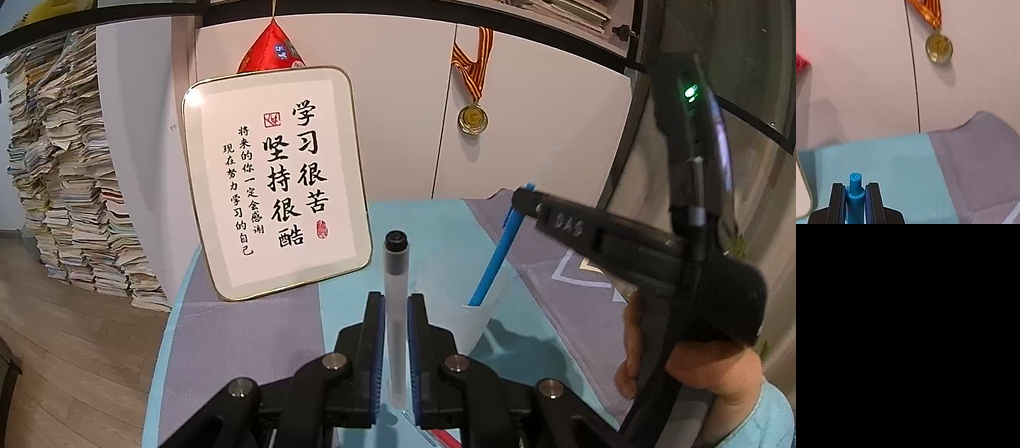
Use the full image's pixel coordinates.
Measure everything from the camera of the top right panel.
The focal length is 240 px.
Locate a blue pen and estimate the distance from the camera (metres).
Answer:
(855, 220), 0.121 metres

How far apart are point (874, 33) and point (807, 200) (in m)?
0.360

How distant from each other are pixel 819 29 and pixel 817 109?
0.668ft

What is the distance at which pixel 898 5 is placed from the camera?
467mm

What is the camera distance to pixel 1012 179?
0.319m

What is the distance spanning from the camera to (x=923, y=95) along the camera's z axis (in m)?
0.575

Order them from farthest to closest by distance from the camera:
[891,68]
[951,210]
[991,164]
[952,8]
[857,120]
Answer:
[857,120]
[891,68]
[952,8]
[991,164]
[951,210]

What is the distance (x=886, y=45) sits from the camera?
0.508 metres

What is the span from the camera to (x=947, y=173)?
0.345m

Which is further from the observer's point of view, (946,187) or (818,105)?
(818,105)

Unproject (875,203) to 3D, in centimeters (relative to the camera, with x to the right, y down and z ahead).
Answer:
(-1.4, 4.1, 10.3)

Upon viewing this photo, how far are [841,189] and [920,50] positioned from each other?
448 mm

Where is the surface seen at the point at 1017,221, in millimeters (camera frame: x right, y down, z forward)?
(145, 131, 260)

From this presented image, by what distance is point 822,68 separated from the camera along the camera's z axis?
1.706ft

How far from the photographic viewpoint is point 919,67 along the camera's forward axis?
53.9cm

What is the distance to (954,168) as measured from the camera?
353 mm

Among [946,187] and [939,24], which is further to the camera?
[939,24]

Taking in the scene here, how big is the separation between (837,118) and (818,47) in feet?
0.627
